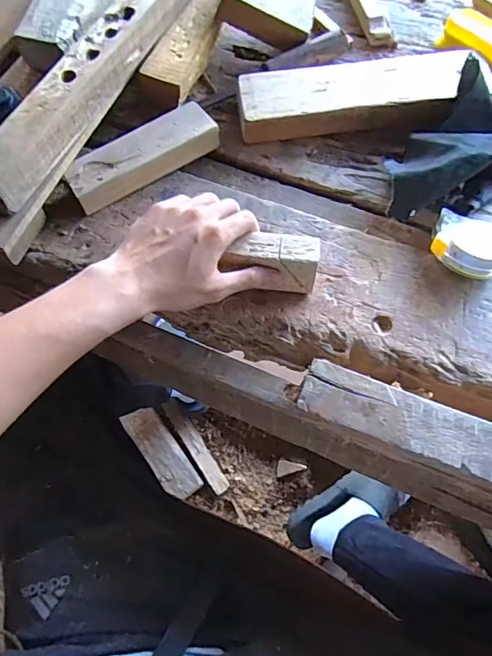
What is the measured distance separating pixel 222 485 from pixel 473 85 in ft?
2.861

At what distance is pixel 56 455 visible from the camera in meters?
0.518

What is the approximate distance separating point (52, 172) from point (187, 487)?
753 mm

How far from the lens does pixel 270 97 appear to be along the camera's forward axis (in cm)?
50.5

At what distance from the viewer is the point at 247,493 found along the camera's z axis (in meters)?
1.041

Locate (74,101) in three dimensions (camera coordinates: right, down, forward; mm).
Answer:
(-170, -224, 441)

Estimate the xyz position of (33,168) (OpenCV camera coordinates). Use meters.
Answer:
(-0.205, -0.154, 0.430)

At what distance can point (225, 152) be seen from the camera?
1.733 ft

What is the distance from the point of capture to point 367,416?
40.5cm

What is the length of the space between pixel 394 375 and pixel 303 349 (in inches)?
3.35

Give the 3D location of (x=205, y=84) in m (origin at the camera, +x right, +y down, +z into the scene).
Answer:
(-0.051, -0.306, 0.567)

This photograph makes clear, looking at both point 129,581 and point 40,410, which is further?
point 40,410

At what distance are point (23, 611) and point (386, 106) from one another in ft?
2.135

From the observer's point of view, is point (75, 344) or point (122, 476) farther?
point (122, 476)

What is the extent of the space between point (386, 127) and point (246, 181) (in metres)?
0.169

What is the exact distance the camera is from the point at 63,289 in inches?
13.53

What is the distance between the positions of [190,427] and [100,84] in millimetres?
800

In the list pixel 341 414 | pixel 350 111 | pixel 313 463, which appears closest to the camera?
pixel 341 414

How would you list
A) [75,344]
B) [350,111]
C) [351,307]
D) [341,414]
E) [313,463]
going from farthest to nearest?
[313,463]
[350,111]
[351,307]
[341,414]
[75,344]

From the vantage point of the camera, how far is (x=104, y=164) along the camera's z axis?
479mm

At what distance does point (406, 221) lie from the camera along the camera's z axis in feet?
1.583

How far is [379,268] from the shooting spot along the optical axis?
46.9cm

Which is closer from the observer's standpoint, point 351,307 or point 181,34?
point 351,307
